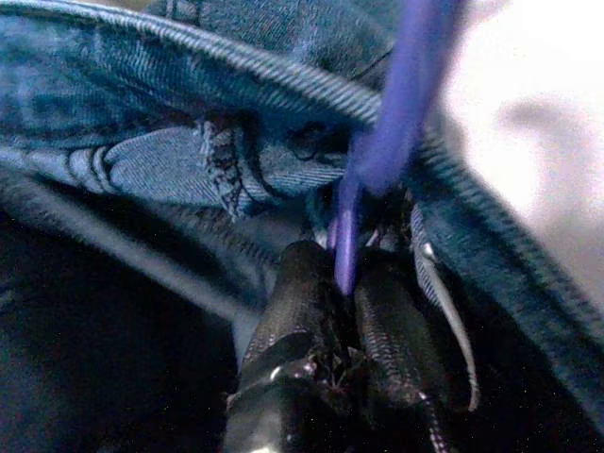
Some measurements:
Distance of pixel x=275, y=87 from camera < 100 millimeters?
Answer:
yes
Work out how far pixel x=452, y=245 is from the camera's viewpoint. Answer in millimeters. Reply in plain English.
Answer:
67 millimeters, roughly.
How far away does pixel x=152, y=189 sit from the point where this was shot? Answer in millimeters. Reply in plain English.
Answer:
It's about 107 millimeters away.
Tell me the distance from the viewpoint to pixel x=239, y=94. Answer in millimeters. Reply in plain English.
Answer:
70 millimeters or so.
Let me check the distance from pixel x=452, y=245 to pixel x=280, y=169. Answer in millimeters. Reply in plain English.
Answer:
Around 41 millimeters, point to point.
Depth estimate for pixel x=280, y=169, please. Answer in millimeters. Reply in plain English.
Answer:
Depth: 87 millimeters.
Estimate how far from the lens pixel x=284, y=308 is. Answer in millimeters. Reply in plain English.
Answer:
It's roughly 63 millimeters from the lens.
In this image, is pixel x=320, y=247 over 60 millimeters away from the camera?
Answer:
yes
